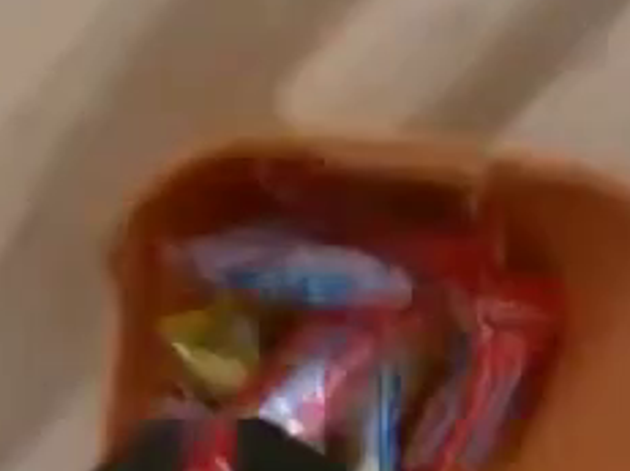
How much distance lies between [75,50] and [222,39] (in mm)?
35

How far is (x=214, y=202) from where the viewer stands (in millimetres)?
213

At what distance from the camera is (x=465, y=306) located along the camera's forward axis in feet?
0.67

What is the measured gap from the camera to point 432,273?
0.671ft

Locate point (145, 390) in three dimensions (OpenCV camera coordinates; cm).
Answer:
(-4.2, 3.9, 21.6)

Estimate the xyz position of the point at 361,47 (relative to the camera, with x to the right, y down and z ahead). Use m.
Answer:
(0.009, -0.043, 0.214)

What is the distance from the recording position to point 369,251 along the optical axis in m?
0.20

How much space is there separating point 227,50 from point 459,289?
7.6 centimetres

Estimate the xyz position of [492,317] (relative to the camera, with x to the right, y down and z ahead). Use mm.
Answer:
(37, 18, 203)

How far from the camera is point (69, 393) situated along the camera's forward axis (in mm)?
216

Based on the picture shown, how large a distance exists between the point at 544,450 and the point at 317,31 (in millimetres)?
106

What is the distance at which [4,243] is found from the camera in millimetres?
209

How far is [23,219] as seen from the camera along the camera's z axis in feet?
0.68

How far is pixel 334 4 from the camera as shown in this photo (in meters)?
0.21

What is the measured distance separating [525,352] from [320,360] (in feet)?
0.14

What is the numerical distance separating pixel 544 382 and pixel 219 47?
105 millimetres

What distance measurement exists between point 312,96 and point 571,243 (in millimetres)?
66

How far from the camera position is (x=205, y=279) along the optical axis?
0.21 metres
